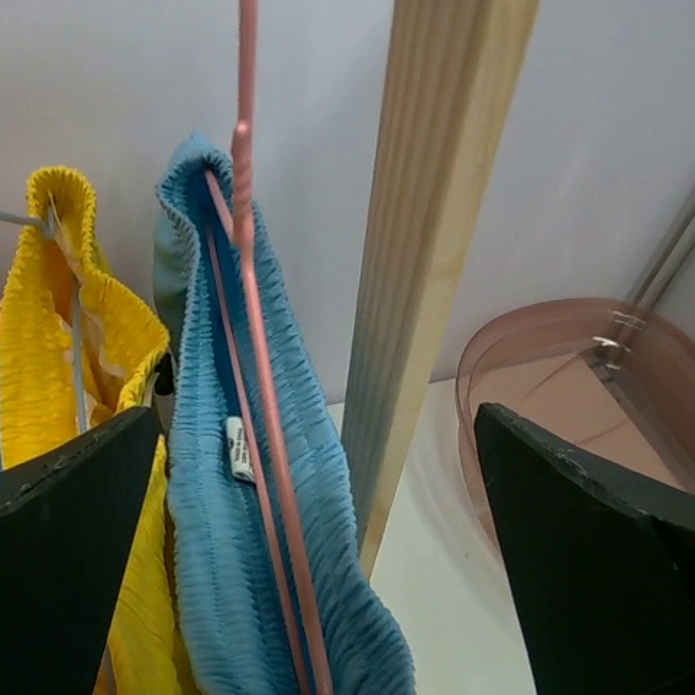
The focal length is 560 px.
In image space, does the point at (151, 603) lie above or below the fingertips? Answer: Below
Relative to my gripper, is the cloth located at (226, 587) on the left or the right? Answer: Left
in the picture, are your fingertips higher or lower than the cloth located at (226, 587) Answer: Higher
